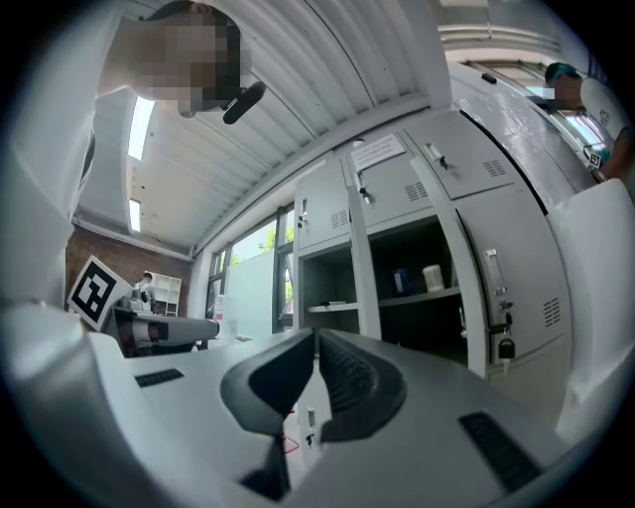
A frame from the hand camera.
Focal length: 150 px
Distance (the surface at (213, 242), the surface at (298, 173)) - 2.51 m
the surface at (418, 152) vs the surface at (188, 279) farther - the surface at (188, 279)
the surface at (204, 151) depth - 1.32 m
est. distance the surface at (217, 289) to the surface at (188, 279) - 1.40 m
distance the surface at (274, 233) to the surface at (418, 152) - 2.03 m
